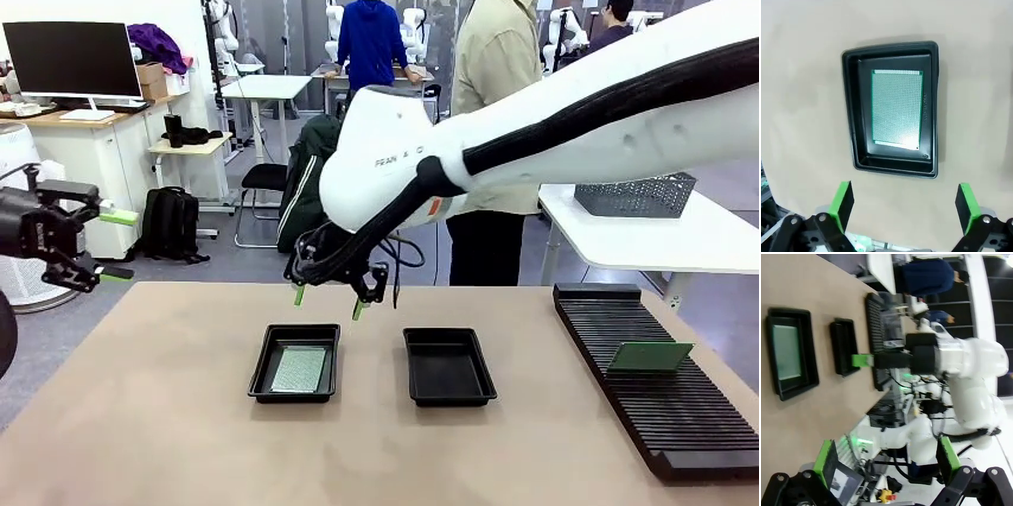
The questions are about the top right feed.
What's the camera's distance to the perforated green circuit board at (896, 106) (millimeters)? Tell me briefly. The perforated green circuit board at (896, 106) appears at a camera distance of 293 mm.
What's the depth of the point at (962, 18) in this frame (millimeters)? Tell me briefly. From the lens, the point at (962, 18) is about 226 mm away.
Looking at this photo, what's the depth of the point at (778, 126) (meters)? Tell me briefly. Seen from the camera, the point at (778, 126) lies at a depth of 0.404 m.
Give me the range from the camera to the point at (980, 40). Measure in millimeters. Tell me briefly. The range from the camera to the point at (980, 40) is 226 mm.
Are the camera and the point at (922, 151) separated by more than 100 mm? Yes
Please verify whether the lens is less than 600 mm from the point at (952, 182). Yes
